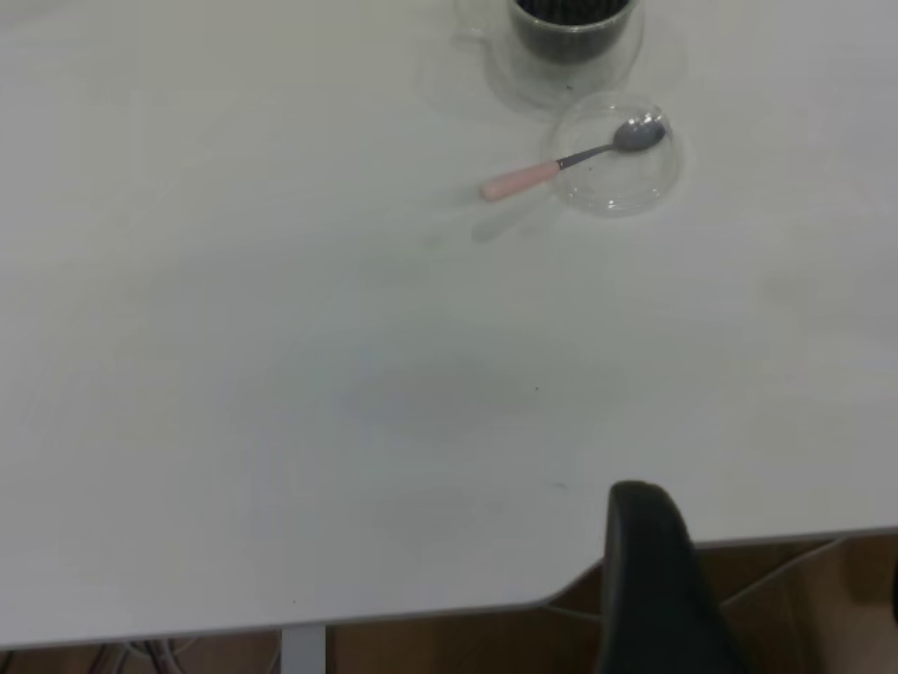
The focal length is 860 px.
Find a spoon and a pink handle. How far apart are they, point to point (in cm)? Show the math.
Spoon: pixel (643, 132), depth ≈ 56.1 cm
Pink handle: pixel (519, 181), depth ≈ 52.1 cm
Difference in the image plane ≈ 9.2 cm
Depth difference = 56.1 − 52.1 = 4.0 cm
Straight-line distance = √(difference in the image plane² + depth difference²) = √(9.2² + 4.0²) = 10.0 cm
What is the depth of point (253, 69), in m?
0.61
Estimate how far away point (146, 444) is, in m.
0.49
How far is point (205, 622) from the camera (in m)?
0.45
